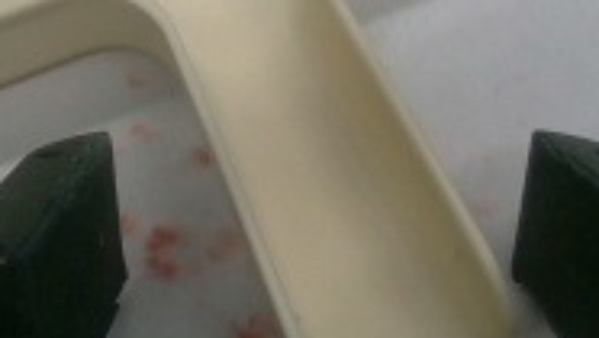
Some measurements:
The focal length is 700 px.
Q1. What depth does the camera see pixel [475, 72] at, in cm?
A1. Approximately 12 centimetres.

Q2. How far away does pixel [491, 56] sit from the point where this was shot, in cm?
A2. About 12 centimetres from the camera.

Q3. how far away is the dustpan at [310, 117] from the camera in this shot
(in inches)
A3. It's about 5 inches away.

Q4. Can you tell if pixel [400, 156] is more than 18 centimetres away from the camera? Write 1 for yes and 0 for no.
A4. 0

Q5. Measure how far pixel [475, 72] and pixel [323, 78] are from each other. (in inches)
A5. Roughly 1 inch in a straight line.

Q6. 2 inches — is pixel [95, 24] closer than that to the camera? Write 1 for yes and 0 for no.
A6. 0

